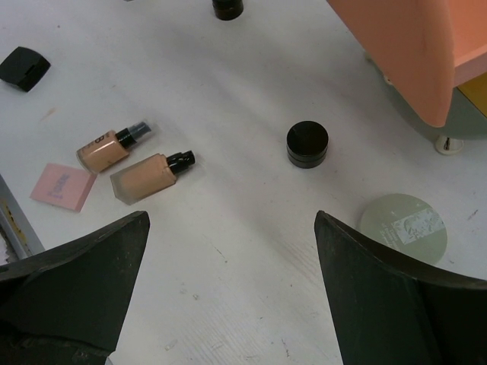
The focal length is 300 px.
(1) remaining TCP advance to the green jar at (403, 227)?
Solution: 65 millimeters.
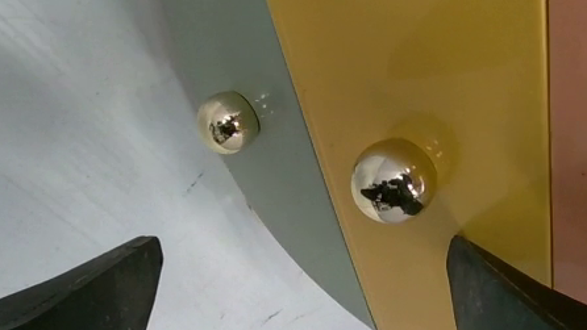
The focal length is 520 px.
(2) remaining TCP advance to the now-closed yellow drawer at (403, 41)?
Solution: 20 millimeters.
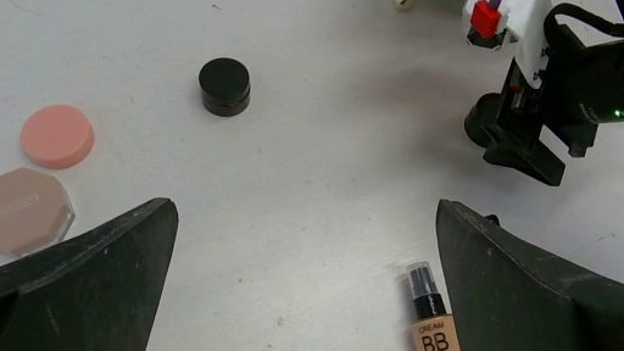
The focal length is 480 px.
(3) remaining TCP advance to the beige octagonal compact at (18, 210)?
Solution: 111 millimeters.
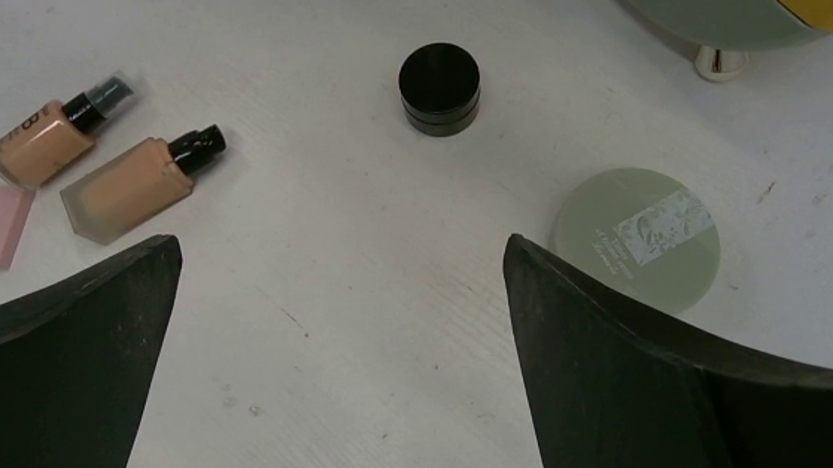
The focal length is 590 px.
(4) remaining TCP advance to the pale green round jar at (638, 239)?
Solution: 77 millimeters.
